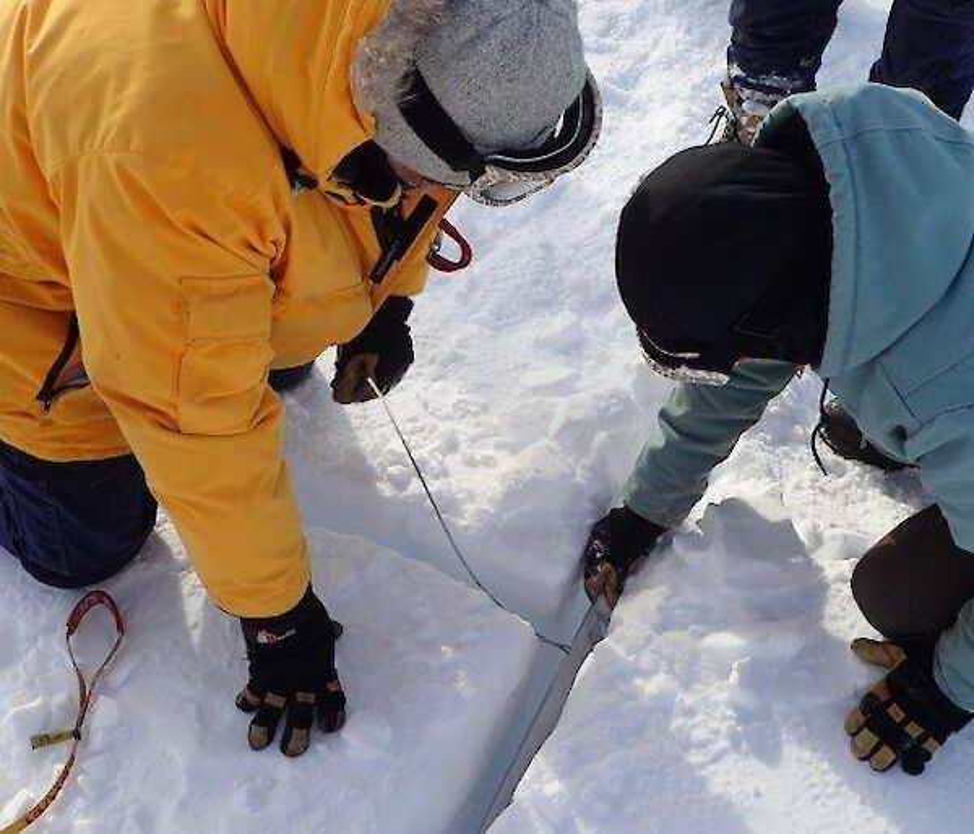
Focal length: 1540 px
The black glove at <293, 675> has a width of 0.4ft.
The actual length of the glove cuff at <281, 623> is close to 0.4ft.
